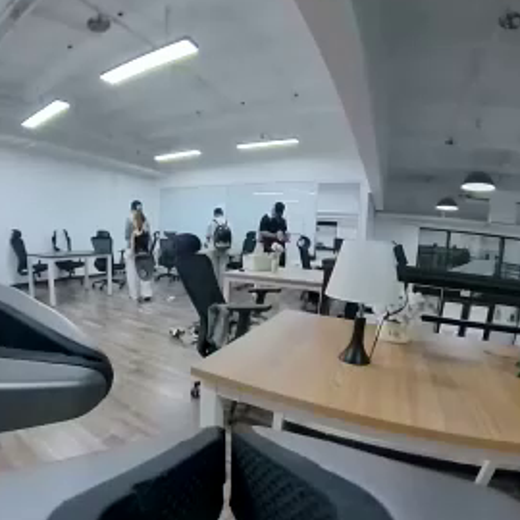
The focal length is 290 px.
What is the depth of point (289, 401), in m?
0.662
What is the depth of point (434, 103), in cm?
360.2
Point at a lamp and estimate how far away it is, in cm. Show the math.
Location: (364, 274)
Edge pixels: (328, 289), (385, 307)
Size in pixels = √((385 - 328)² + (307 - 289)²) = 60 px
Actual size ≈ 16.7 cm
Depth = focal length × actual size / size in pixels = 290 × 16.7 / 60 = 80.7 cm
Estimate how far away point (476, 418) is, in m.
0.519
